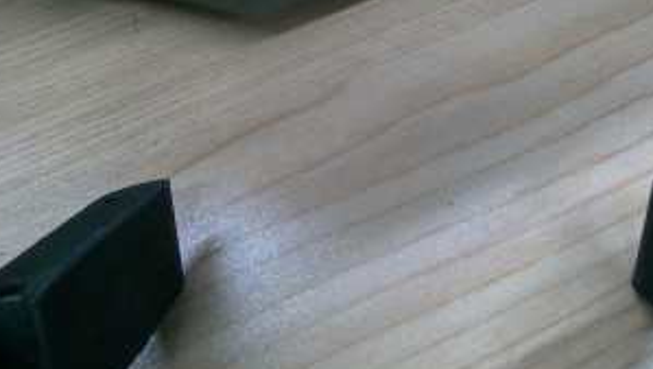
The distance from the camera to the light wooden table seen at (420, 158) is 15 cm.
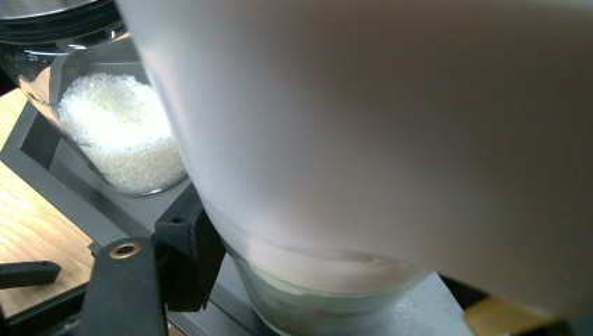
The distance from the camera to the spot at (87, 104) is 11 cm.
